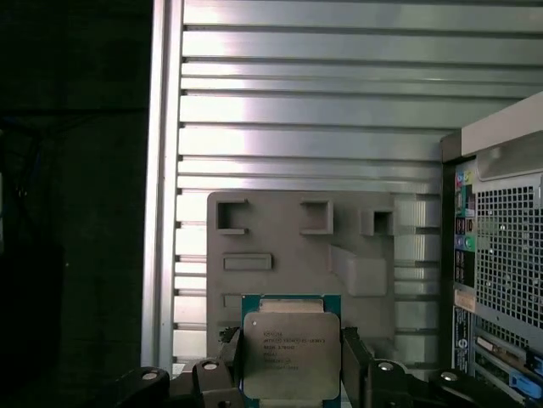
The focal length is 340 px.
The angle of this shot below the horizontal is 87°.
